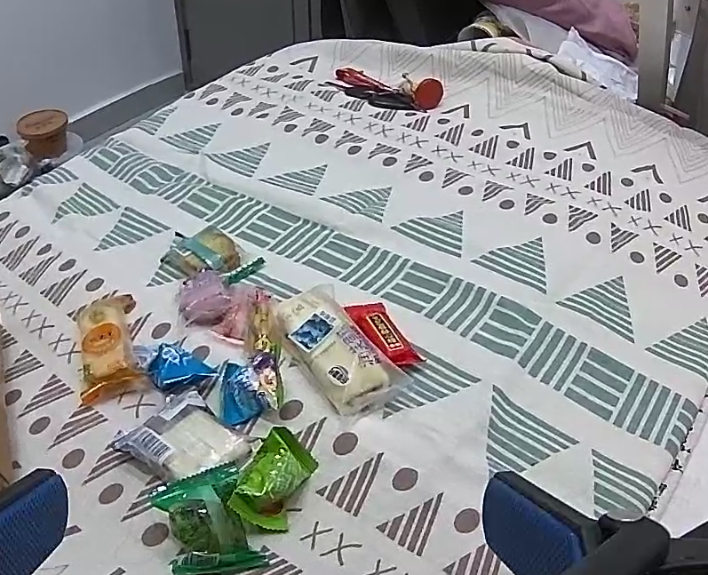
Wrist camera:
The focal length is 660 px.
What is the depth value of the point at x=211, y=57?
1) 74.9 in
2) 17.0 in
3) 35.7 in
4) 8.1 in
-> 1
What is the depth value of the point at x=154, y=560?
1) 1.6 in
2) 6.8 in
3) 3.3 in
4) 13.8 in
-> 4
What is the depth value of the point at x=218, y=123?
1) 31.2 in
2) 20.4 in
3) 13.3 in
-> 1
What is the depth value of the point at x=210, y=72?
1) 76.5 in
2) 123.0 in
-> 1
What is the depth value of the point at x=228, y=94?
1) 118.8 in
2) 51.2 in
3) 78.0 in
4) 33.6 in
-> 4
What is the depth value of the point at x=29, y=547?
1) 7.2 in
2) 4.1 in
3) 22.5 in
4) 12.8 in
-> 2
